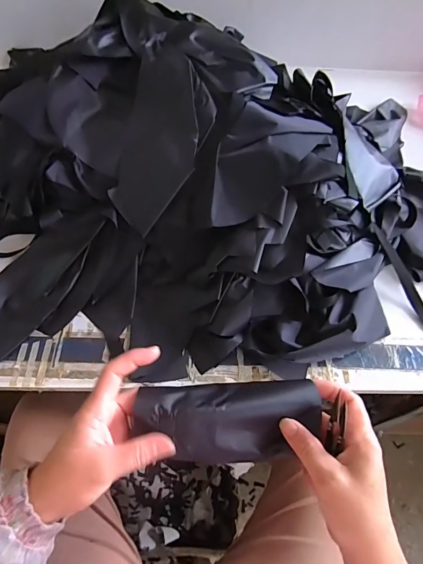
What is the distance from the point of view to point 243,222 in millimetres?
519

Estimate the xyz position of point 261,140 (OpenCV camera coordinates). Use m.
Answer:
(0.074, -0.210, 0.527)

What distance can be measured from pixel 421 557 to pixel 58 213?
1.258m

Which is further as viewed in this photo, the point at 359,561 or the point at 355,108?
the point at 355,108

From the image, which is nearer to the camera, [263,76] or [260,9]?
[263,76]

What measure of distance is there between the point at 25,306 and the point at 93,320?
0.107 meters

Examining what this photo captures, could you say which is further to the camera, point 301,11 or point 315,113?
point 301,11

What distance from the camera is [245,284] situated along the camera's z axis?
0.515m

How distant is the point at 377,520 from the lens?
27.4 cm

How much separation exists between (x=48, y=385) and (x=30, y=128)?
16.36 inches

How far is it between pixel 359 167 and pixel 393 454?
0.962 meters

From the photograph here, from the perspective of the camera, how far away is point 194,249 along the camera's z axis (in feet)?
1.771

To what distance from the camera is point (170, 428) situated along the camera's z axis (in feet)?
1.032

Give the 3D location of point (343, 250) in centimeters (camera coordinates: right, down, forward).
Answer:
(21.0, -5.1, 56.6)

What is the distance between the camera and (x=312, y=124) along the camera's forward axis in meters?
0.547

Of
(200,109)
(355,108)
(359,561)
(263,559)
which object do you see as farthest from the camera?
(355,108)

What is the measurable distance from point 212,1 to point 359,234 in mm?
684

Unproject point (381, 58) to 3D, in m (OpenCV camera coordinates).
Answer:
(0.450, -0.592, 0.942)

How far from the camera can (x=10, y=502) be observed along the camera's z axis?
272 millimetres

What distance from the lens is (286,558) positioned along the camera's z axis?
1.540 feet

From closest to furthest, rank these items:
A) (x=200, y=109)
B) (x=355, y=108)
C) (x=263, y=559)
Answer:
(x=263, y=559)
(x=200, y=109)
(x=355, y=108)

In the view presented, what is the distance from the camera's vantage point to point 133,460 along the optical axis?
29.2 centimetres

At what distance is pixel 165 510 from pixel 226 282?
0.721m
